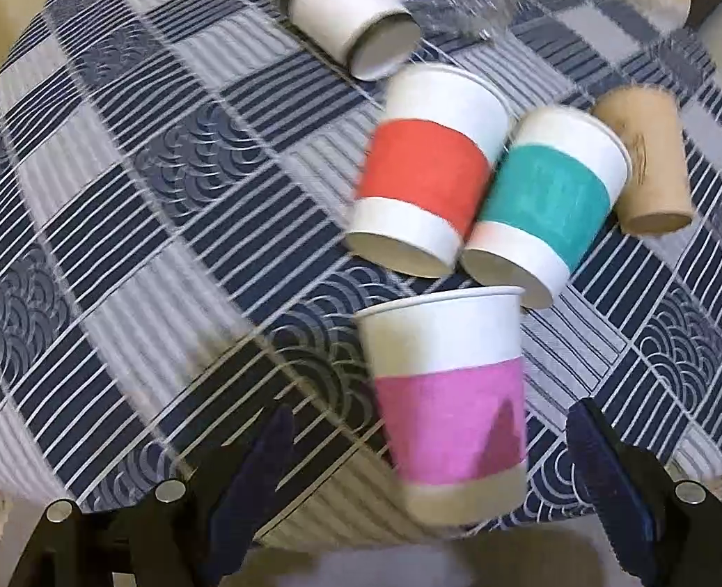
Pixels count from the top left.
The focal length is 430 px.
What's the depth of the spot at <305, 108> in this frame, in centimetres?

25.4 cm

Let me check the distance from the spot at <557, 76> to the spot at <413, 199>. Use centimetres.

21.3 cm

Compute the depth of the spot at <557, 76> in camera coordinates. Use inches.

11.1 in

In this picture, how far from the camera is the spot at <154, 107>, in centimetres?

24.8 cm

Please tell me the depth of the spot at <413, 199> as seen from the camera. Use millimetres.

178 mm

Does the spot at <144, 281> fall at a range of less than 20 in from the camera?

Yes

